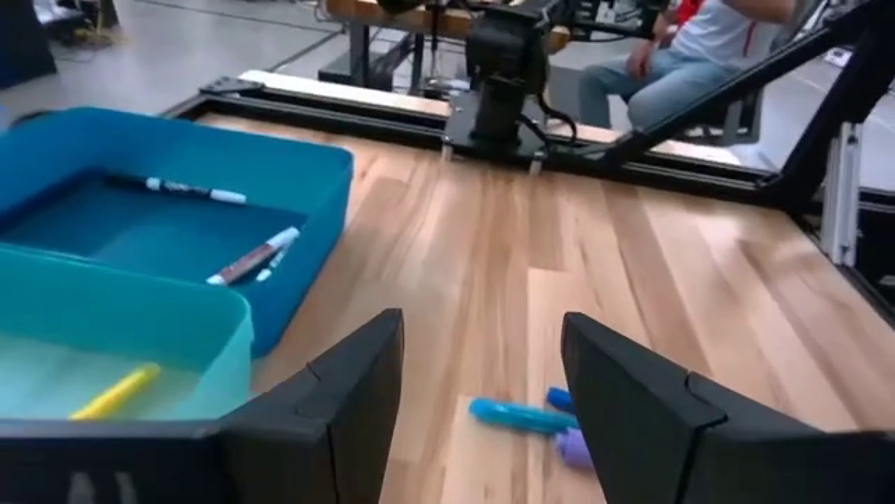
**Question:** Which way would a fan aimed from the pink marker seen at (234, 272) at the purple marker seen at (569, 440) push the air, left or right as seen by the camera?
**Answer:** Right

**Question:** If I flick the pink marker seen at (234, 272) sideways toward whichever left-or-right border of the image is farthest, does it go right or left?
**Answer:** Right

**Question:** Rotating the picture 90 degrees counterclockwise, which would sit farther right, the pink marker seen at (234, 272) or the purple marker seen at (569, 440)?
**Answer:** The purple marker

**Question:** Which is safer from a crop that removes the bottom part of the photo, the blue marker seen at (520, 417) or the pink marker seen at (234, 272)?
**Answer:** The pink marker

